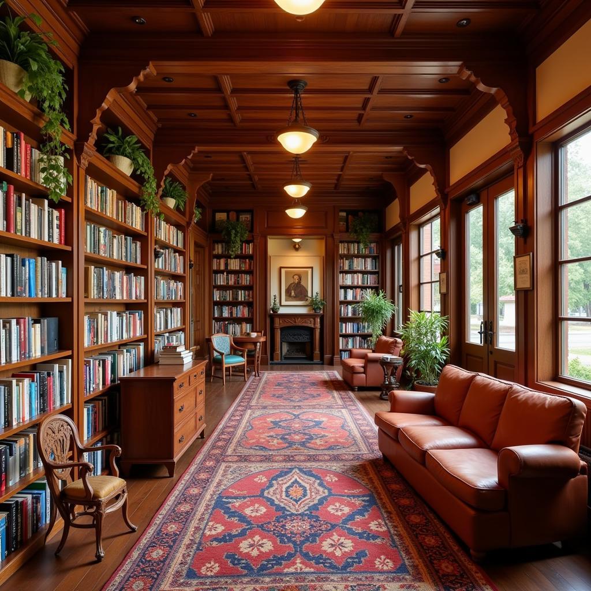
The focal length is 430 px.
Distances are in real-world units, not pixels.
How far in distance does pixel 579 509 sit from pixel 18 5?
4527 mm

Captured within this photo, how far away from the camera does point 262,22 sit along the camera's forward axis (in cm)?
344

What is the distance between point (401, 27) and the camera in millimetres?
3447

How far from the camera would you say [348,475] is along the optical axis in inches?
141

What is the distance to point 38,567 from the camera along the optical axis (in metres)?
2.41

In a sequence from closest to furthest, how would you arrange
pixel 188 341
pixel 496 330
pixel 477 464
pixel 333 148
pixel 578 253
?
pixel 477 464 → pixel 578 253 → pixel 496 330 → pixel 333 148 → pixel 188 341

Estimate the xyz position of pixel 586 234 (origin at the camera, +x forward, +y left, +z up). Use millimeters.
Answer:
(3250, -2194, 464)

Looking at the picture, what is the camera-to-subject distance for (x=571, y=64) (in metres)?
3.19

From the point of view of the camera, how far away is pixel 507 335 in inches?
179

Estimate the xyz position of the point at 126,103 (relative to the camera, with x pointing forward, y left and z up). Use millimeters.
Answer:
(4477, 1761, 2001)

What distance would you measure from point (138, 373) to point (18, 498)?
149 centimetres

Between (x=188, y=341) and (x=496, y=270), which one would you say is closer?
(x=496, y=270)

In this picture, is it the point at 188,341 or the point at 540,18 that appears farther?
the point at 188,341

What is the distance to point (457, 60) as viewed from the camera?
363 cm

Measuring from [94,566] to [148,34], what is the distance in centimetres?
386

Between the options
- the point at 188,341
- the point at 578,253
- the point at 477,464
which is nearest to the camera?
the point at 477,464

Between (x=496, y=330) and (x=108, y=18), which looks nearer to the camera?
(x=108, y=18)

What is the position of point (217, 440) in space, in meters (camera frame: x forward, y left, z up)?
(4.55, 0.82, -1.53)

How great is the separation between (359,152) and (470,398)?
440 cm

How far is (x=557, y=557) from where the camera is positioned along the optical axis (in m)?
2.42

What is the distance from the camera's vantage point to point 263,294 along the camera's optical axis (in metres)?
9.50

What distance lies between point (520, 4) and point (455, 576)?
12.8 feet

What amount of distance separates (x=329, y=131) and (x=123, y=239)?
315 cm
